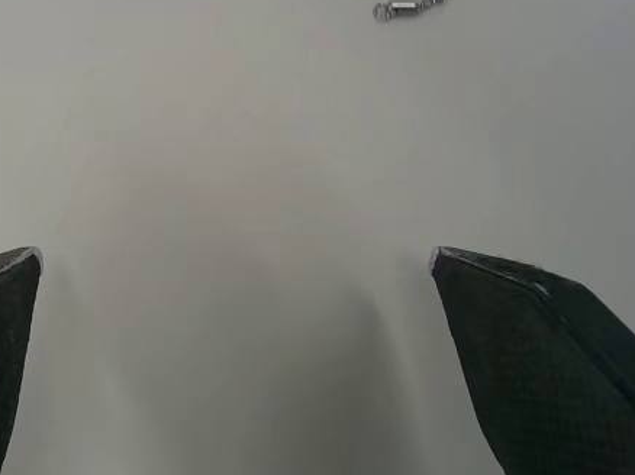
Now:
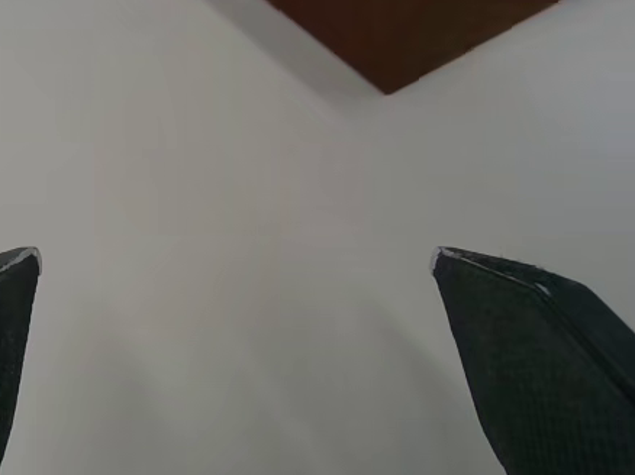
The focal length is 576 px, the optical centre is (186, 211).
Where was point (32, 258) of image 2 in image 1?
on the gripper
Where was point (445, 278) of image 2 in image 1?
on the gripper
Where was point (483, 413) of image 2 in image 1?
on the gripper
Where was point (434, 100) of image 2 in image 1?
out of view
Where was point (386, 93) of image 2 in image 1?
out of view
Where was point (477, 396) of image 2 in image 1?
on the gripper
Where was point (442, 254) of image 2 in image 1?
on the gripper
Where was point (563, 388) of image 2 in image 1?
on the gripper
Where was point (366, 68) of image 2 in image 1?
out of view
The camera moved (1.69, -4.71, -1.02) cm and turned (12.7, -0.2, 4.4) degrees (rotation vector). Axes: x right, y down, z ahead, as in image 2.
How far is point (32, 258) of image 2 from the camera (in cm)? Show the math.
In image 1: it moves with the camera, so can't triangulate
Estimated depth ≈ 9.9 cm
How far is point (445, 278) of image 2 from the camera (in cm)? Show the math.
In image 1: it moves with the camera, so can't triangulate
Estimated depth ≈ 9.9 cm
